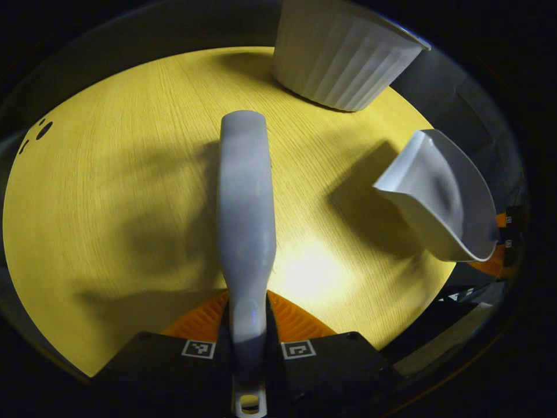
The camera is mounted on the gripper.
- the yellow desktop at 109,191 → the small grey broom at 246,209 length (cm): 15.4
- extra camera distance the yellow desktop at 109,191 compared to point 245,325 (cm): 5.2
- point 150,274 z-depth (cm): 12.2
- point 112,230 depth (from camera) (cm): 12.0
